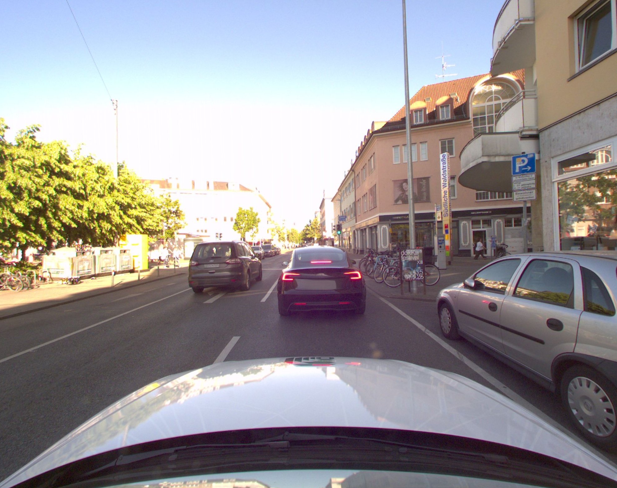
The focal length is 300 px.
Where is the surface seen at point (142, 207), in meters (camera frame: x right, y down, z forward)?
(-11.74, -2.54, 21.30)

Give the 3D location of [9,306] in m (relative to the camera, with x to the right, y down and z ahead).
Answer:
(-8.86, 1.84, 8.90)

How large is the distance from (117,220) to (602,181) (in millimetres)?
20873

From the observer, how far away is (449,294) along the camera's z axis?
4710 millimetres

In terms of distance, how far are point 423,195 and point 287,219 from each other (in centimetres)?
4096

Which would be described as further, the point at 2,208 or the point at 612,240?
the point at 2,208

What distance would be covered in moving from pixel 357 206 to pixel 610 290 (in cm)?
3717

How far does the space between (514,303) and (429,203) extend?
24.5 metres

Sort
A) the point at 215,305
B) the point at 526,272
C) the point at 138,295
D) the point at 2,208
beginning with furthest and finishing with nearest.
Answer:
the point at 2,208 → the point at 138,295 → the point at 215,305 → the point at 526,272

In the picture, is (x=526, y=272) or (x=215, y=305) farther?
(x=215, y=305)

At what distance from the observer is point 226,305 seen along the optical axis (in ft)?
25.5

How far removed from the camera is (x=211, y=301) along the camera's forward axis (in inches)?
331

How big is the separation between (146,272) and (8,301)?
382 inches

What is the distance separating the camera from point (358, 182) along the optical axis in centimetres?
3808

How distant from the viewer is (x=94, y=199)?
1610cm

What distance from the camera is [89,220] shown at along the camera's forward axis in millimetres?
16427

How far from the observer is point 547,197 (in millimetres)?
8410

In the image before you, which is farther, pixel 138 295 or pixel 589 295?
pixel 138 295

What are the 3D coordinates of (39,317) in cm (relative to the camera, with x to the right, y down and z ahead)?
(-669, 180, 748)

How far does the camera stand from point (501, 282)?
141 inches

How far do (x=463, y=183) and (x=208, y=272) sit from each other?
10.4 meters

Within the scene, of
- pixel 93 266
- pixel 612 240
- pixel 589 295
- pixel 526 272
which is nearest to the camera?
pixel 589 295

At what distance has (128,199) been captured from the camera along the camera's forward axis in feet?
62.3
